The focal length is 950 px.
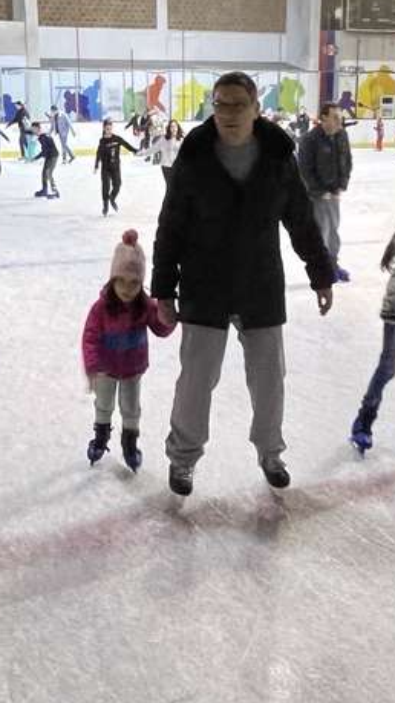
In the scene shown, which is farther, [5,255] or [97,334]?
[5,255]

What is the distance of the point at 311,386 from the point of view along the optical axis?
490 centimetres

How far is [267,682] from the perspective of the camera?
2.36 metres

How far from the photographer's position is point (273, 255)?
3232 millimetres

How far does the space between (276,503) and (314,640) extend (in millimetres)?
963

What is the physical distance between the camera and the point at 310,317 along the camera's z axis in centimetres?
646

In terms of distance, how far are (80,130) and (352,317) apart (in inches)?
577

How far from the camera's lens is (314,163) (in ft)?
23.3

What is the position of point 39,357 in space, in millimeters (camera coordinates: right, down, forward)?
(-897, 38, 5403)

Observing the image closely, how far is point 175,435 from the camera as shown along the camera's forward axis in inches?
136

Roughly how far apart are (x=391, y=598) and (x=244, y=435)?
4.91 ft

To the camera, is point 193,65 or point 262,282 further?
point 193,65

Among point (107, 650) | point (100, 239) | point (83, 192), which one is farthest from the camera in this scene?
point (83, 192)

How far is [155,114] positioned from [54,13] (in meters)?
5.92

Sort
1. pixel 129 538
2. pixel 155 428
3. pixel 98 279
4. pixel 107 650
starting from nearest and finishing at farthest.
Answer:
pixel 107 650 → pixel 129 538 → pixel 155 428 → pixel 98 279

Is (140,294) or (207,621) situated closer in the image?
(207,621)

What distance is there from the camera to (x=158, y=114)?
61.0 ft

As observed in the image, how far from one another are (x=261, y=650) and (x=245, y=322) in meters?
1.16

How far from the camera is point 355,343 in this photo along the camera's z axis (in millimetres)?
5803

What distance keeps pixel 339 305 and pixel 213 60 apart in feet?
58.9

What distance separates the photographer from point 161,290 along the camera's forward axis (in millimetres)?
3301

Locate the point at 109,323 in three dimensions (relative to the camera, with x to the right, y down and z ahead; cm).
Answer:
(-33, -10, 358)

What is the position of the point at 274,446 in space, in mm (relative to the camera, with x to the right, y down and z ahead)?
(285, 352, 3506)
